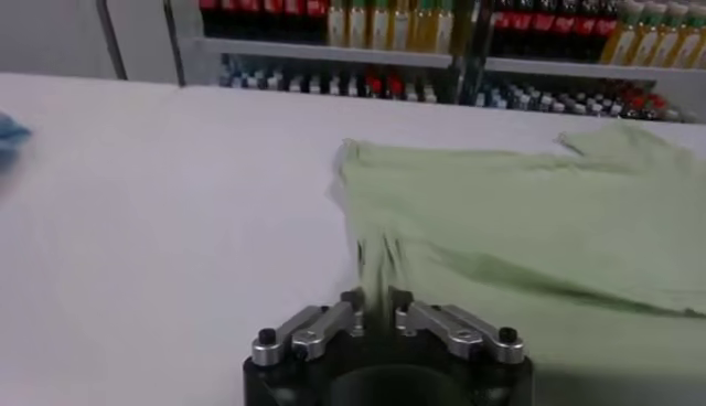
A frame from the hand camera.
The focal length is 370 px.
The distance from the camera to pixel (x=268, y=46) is 122.2 centimetres.
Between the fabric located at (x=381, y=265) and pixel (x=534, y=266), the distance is 14.7 centimetres.
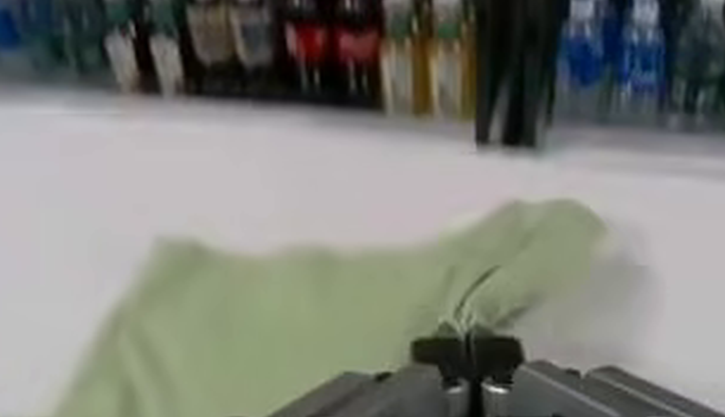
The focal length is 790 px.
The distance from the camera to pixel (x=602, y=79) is 103.7 centimetres.
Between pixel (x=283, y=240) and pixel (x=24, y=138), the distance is 14.6 centimetres.
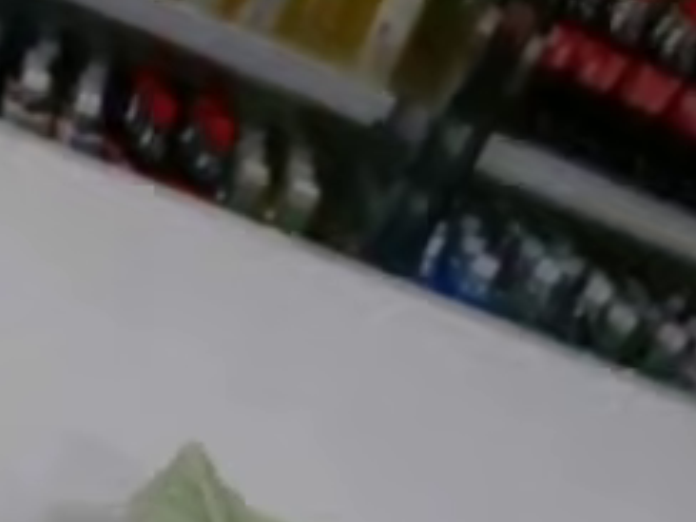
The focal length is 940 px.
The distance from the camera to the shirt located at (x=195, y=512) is 26.2 centimetres.
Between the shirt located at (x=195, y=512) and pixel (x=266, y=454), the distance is 4.1 centimetres.
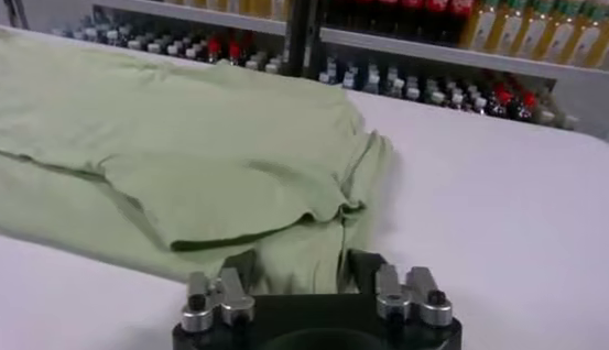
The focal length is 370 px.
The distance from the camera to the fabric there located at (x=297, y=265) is 24.2 centimetres.
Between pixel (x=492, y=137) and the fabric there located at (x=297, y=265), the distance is 32.3 centimetres.
